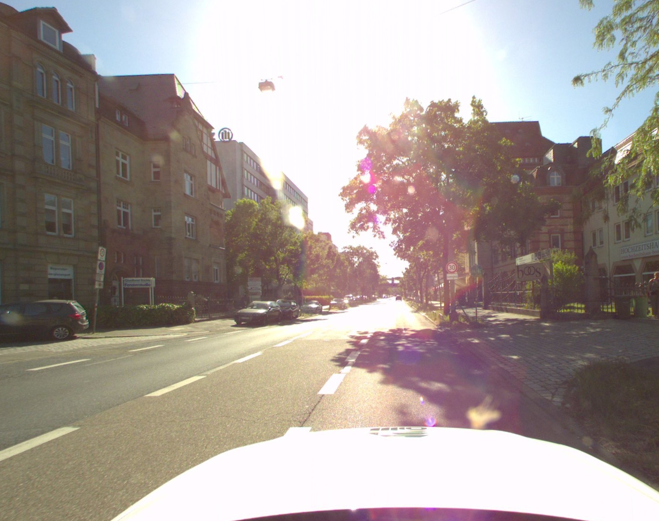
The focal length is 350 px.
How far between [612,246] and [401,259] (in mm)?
23800

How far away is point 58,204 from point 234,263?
3181cm

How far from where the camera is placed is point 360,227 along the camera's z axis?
22133mm

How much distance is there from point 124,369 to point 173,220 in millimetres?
22470

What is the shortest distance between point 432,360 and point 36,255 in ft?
76.8

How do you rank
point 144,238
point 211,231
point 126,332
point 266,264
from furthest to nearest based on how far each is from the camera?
point 266,264
point 211,231
point 144,238
point 126,332

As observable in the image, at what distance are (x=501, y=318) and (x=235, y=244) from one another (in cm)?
3769

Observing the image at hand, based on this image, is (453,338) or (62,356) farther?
(62,356)

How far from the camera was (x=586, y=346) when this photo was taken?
7.40 m

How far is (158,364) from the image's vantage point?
9712mm

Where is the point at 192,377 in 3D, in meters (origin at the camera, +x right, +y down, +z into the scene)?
(-2.69, 2.38, 7.66)

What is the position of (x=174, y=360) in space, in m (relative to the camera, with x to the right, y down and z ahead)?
(-4.09, 2.73, 10.42)

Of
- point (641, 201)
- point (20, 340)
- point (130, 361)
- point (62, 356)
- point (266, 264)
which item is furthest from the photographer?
point (266, 264)

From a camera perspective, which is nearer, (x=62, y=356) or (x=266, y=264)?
(x=62, y=356)

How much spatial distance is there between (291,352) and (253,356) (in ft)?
3.34

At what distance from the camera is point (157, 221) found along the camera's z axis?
35593 mm

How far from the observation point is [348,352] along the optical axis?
9.69 meters

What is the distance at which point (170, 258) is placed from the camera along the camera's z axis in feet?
97.1

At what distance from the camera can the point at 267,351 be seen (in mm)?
11016

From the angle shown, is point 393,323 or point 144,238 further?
point 144,238

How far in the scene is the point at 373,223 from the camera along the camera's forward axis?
24765mm

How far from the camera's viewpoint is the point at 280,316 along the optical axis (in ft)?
86.5

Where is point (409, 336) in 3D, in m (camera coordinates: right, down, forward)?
(3.05, 2.81, 12.74)
